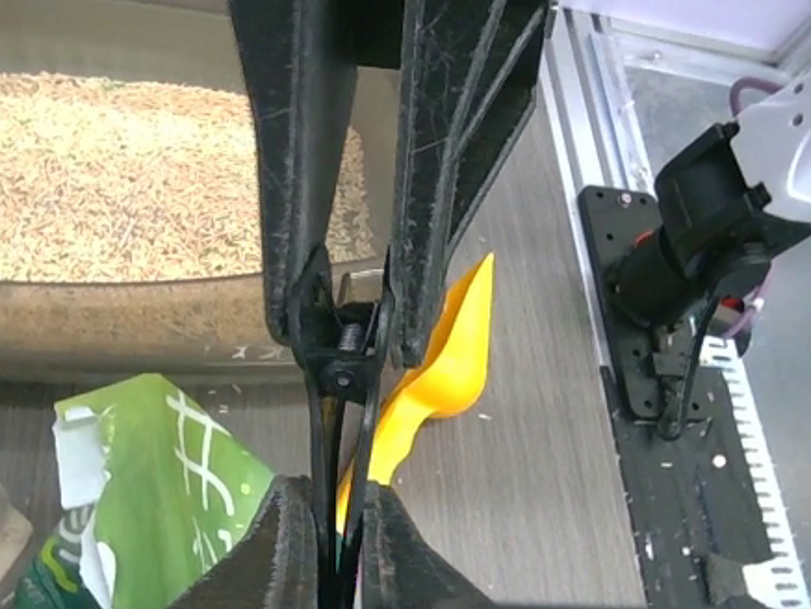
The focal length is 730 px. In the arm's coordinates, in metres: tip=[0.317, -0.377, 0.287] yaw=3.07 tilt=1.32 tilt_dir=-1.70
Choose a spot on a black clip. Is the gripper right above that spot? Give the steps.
Black clip: at (340, 342)
Spot straight below the gripper: (336, 496)
Offset right in the picture ~ -0.002 m
Offset up in the picture ~ 0.027 m
Picture right, in the arm's axes = (cos(yaw), sin(yaw)) = (cos(3.07), sin(3.07)) = (-0.997, 0.072)
Picture up, in the arm's axes = (-sin(yaw), cos(yaw)) = (-0.072, -0.997)
Move = offset right * picture right + offset up * picture up = -0.002 * (-0.997, 0.072) + 0.027 * (-0.072, -0.997) = (0.000, -0.027) m
New position = tip + move = (0.317, -0.377) + (0.000, -0.027) = (0.317, -0.404) m
Length of the move = sqrt(0.000**2 + (-0.027)**2) = 0.027 m
Lined up (within 0.02 m)? 0.027 >= 0.02, so no
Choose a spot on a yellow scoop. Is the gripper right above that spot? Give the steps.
Yellow scoop: at (444, 385)
Spot straight below the gripper: (336, 496)
Offset right in the picture ~ 0.111 m
Offset up in the picture ~ 0.143 m
Picture right, in the arm's axes = (cos(yaw), sin(yaw)) = (cos(3.07), sin(3.07)) = (-0.997, 0.072)
Picture up, in the arm's axes = (-sin(yaw), cos(yaw)) = (-0.072, -0.997)
Move = offset right * picture right + offset up * picture up = 0.111 * (-0.997, 0.072) + 0.143 * (-0.072, -0.997) = (-0.121, -0.135) m
New position = tip + move = (0.317, -0.377) + (-0.121, -0.135) = (0.196, -0.512) m
Length of the move = sqrt((-0.121)**2 + (-0.135)**2) = 0.181 m
Lined up (within 0.02 m)? 0.181 >= 0.02, so no
